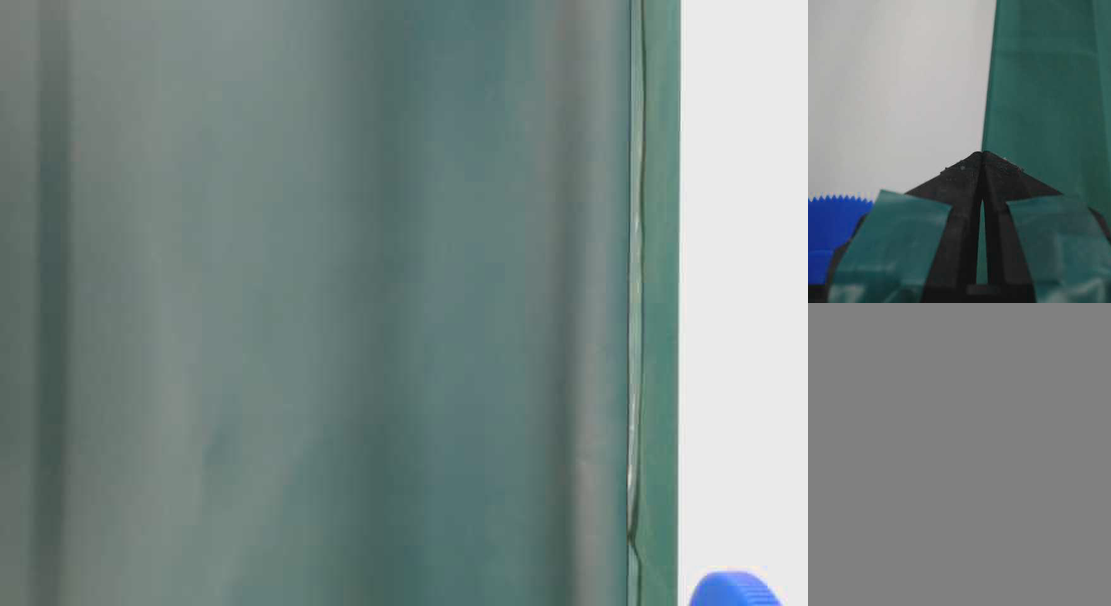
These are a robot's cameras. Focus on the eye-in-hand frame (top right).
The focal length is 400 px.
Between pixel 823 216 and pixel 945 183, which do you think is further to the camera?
pixel 823 216

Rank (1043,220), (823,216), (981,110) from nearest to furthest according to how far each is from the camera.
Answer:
(1043,220)
(823,216)
(981,110)

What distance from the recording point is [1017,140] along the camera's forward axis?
0.33 meters

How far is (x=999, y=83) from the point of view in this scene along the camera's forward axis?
1.194 feet

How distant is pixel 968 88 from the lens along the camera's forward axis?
35.6 centimetres

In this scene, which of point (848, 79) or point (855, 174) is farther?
point (848, 79)

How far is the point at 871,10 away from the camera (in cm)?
40.8

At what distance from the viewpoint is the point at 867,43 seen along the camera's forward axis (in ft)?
1.25

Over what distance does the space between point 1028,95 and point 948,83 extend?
0.238 feet

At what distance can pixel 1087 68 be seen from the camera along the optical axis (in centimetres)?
37.9

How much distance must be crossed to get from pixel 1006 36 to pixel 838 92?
17.1 centimetres

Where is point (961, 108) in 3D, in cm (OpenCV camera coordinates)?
(0.2, -3.6, 34.3)

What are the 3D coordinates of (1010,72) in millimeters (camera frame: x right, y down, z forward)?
(47, -74, 372)

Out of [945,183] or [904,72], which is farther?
[904,72]

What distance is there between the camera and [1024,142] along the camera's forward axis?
331 mm

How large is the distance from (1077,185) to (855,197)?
168 mm

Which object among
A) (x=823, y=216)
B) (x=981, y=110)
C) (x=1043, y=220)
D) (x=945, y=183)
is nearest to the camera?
(x=1043, y=220)

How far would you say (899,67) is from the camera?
0.36 m

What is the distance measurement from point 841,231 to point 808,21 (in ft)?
0.76

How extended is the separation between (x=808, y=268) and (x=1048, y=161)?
19.2 centimetres

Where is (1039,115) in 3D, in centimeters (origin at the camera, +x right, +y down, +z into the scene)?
(6.9, -3.1, 34.6)

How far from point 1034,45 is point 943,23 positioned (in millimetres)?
94

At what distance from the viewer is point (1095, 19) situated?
0.42m
